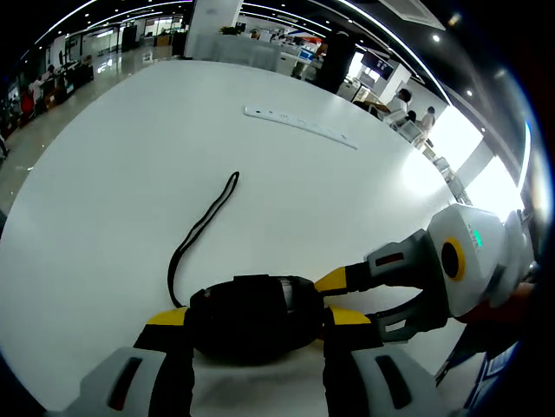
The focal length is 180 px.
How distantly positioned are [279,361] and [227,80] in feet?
2.09

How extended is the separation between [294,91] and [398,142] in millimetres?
505

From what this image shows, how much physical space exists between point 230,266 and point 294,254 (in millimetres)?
71

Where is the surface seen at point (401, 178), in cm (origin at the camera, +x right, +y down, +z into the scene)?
(37.0, -11.4, 39.7)

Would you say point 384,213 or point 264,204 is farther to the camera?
point 384,213

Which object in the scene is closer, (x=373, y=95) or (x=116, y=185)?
(x=116, y=185)

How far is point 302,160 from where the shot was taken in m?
0.29

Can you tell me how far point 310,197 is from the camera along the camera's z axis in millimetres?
248

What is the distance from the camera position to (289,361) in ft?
0.44

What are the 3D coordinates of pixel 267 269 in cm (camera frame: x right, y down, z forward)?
(0.1, 5.0, 18.0)

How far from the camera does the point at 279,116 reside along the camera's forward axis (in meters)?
0.35

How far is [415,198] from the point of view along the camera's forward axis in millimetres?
374

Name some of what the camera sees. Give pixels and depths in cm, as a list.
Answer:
- tape measure (251, 314): 8.2 cm

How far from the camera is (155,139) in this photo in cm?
23.1

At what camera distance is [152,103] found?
284mm

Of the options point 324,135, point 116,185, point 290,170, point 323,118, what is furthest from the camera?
point 323,118

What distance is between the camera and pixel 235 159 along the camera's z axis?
0.25 metres

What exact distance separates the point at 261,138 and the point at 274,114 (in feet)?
0.38
